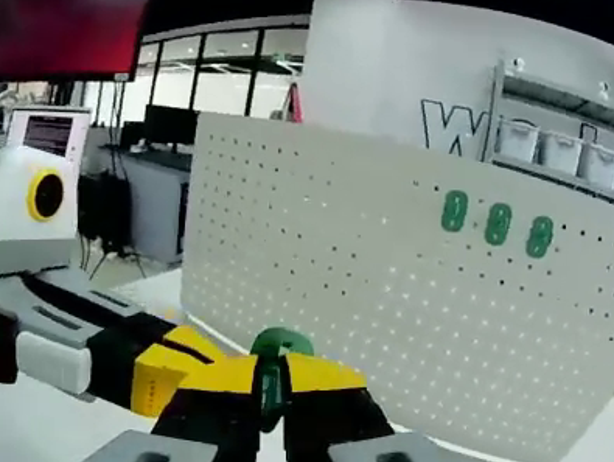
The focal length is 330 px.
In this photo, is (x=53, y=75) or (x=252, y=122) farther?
(x=53, y=75)

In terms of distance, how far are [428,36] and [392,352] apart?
2.773 m

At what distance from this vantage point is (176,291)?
0.647 meters

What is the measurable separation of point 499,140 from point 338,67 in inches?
57.79

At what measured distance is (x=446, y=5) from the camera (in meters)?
2.158

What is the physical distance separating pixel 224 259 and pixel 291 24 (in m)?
3.783

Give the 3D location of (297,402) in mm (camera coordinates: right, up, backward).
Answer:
(-1, -46, -79)

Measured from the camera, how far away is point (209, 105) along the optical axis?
4122 millimetres

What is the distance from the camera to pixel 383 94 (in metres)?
2.556

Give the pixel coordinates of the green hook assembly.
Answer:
[275, 355]

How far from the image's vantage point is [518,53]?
1991mm

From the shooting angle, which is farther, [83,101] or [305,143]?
[83,101]

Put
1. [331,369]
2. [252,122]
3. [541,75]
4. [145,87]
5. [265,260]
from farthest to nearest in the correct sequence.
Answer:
[145,87]
[541,75]
[265,260]
[252,122]
[331,369]

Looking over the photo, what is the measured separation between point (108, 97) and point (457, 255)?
6404mm

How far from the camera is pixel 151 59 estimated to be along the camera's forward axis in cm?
456.5

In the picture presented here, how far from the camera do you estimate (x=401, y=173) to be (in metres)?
0.350

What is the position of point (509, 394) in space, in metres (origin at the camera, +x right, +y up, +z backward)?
(0.259, -0.210, -0.320)

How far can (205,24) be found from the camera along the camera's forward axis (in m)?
3.857
